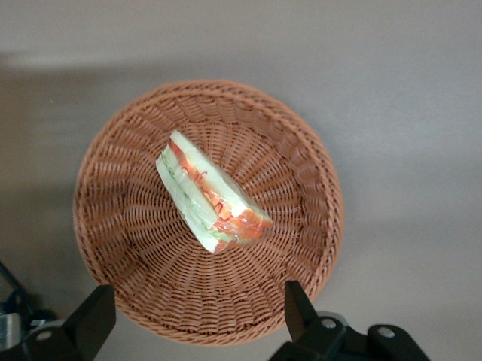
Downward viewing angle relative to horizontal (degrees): 83
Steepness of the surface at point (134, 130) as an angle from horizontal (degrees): 62
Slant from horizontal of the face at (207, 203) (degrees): 42
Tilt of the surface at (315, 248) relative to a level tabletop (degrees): 66
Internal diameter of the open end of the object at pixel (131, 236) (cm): 27.3
